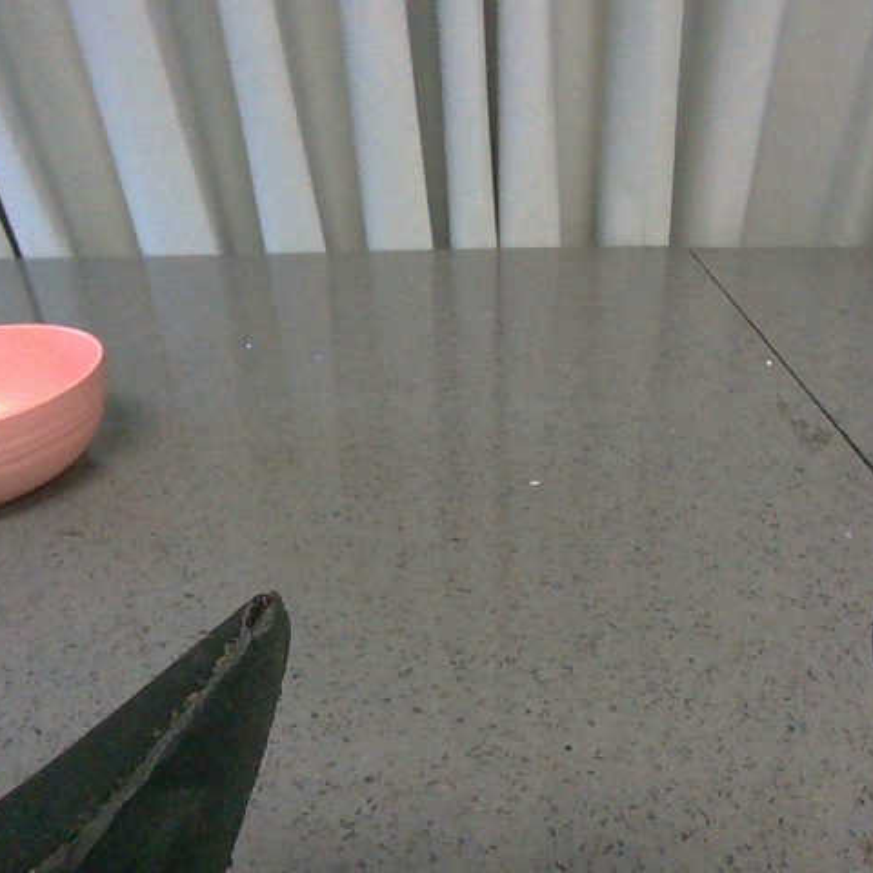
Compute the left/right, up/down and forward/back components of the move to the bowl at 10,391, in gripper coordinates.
Left: 27.8 centimetres, down: 10.2 centimetres, forward: 27.8 centimetres
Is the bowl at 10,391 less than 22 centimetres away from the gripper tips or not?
No
